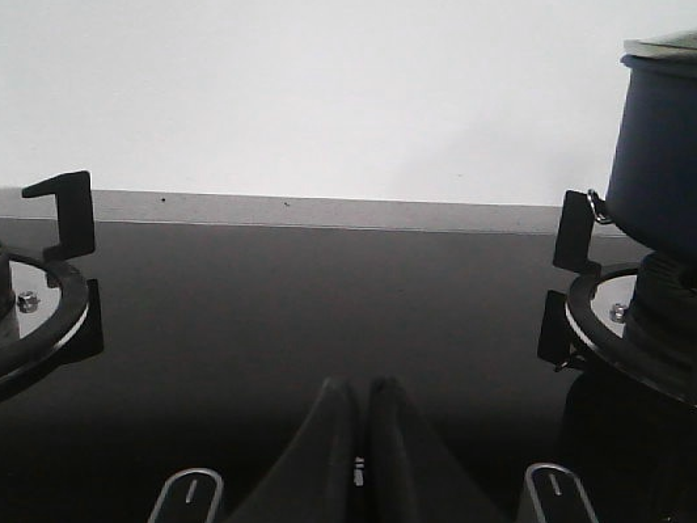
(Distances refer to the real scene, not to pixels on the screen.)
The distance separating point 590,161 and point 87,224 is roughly 42 centimetres.
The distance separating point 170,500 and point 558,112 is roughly 52 centimetres.
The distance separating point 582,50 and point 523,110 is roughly 7 centimetres.
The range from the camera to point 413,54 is 53 centimetres.
